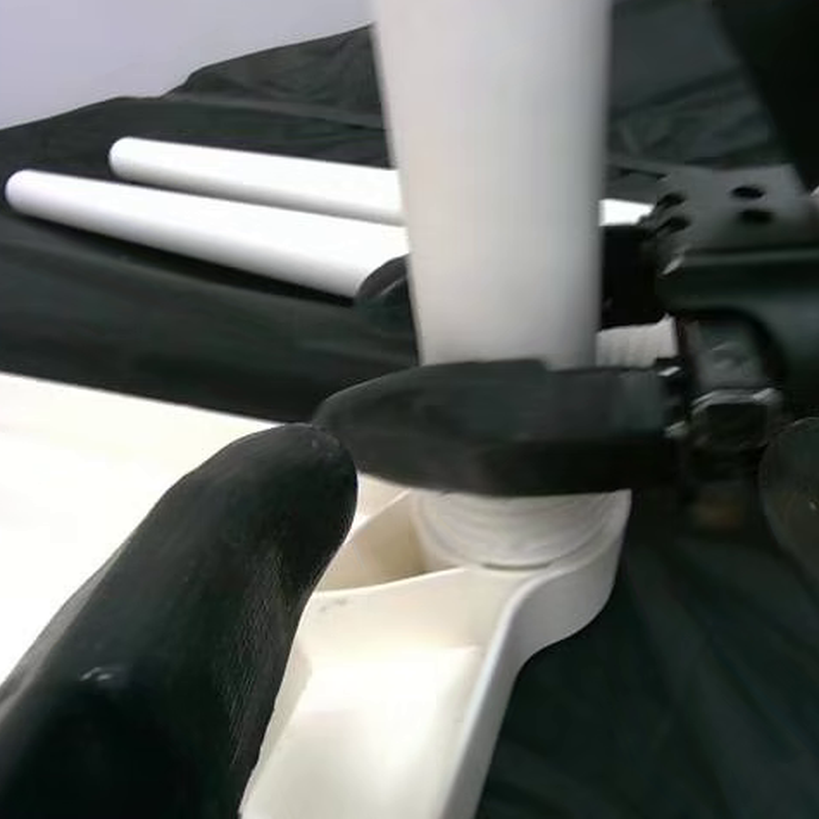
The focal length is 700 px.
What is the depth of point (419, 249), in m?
0.127
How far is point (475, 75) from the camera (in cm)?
10.6
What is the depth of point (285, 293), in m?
0.274
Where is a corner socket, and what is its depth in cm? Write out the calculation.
Position in the image: (509, 542)
Edges: (416, 528), (621, 530)
Size in pixels = sqrt((621 - 416)^2 + (530 - 528)^2) = 205 px
Real size: about 4.8 cm
Depth = focal length * real size / size in pixels = 700 * 4.8 / 205 = 16.4 cm
